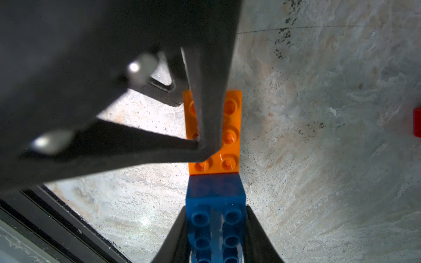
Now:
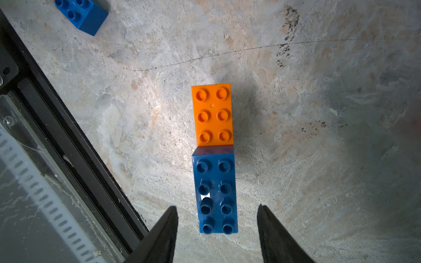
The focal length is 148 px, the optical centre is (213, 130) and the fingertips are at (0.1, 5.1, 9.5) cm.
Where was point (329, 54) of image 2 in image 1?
[334, 43]
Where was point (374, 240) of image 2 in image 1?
[355, 229]
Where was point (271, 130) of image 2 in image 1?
[266, 134]
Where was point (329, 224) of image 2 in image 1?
[318, 221]
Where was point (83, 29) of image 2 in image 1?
out of view
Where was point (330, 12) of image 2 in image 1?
out of view
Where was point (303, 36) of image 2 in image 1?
[307, 19]
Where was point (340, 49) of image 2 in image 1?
[346, 38]
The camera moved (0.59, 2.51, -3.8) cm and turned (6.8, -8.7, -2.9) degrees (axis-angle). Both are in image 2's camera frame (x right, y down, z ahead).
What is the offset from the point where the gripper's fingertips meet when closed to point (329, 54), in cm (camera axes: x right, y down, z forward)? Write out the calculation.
Same point in image 1: (334, 43)
Lens distortion: small
Corrected for the turn = (334, 43) rotated by (-6.8, 8.7, 2.9) degrees = (372, 61)
Shift in x = 372 - 329 = 43 px
Pixels from centre = 372 - 213 = 159 px
Depth = (focal length * move right - pixels from centre * move ahead) / shift = (148 * 0.59 - 159 * (-3.8)) / 43 = (87.32 - (-604.2)) / 43 = 691.52 / 43 = 16.1 cm
Right of the camera: about 12.6 cm
Down from the camera: about -7.7 cm
Offset = (right, down, depth) - fingertips = (12.6, -7.7, 16.1) - (0.1, 5.1, 9.5) = (12.5, -12.8, 6.6) cm
Between the fingers? no
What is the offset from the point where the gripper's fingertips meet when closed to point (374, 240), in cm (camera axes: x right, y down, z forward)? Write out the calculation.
Same point in image 1: (355, 229)
Lens distortion: small
Corrected for the turn = (355, 229) rotated by (-6.8, 8.7, 2.9) degrees = (419, 291)
Shift in y = 291 - 240 = 51 px
Pixels from centre = 291 - 130 = 161 px
Depth = (focal length * move down - pixels from centre * move ahead) / shift = (148 * 2.51 - 161 * (-3.8)) / 51 = (371.48 - (-611.8)) / 51 = 983.28 / 51 = 19.3 cm
Right of the camera: about 21.1 cm
Down from the camera: about 13.5 cm
Offset = (right, down, depth) - fingertips = (21.1, 13.5, 19.3) - (0.1, 5.1, 9.5) = (21.0, 8.4, 9.8) cm
Between the fingers? no
